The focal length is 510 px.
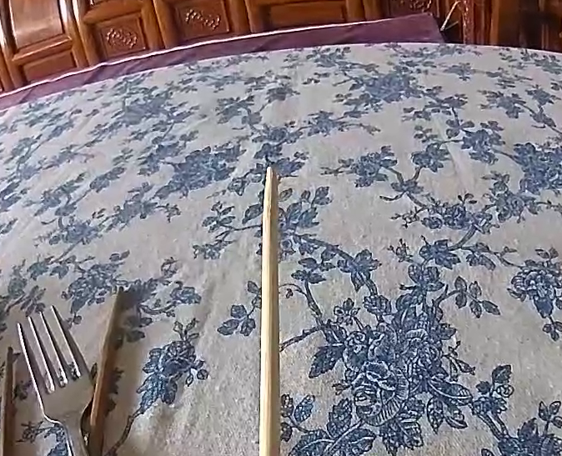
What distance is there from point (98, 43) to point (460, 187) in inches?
47.46

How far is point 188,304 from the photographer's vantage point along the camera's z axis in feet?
0.783

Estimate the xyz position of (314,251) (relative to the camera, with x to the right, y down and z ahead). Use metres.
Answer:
(0.017, 0.012, 0.257)

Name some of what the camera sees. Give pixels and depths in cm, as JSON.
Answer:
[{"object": "pale chopstick", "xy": [269, 340], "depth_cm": 15.1}]

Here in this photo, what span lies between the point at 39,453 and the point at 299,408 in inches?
4.33

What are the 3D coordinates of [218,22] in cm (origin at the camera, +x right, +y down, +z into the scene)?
(-14.4, -50.6, 117.4)

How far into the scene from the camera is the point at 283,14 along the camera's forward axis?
1138 millimetres

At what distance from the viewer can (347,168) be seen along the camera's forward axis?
0.323 m

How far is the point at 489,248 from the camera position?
24.0cm

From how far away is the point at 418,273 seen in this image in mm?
233

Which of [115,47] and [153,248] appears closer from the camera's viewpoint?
[153,248]

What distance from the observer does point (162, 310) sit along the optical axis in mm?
239

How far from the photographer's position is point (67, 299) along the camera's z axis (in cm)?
26.0

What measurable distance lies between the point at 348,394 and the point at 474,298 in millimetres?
76

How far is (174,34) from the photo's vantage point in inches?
47.44

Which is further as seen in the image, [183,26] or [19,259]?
[183,26]

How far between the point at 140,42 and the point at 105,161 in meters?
0.952

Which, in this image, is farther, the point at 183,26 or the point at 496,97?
the point at 183,26
